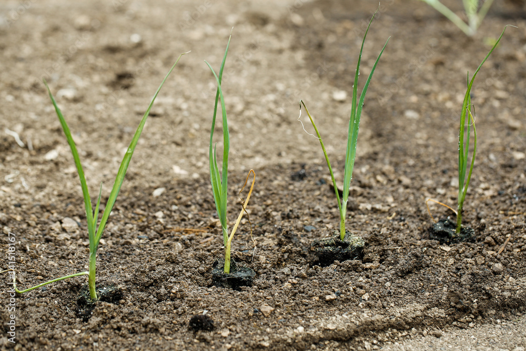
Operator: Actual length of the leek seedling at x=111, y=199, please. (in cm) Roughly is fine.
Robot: 17 cm
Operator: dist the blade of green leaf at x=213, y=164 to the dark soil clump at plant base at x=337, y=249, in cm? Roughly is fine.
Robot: 13 cm
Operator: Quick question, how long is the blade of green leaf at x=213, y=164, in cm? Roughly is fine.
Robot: 15 cm
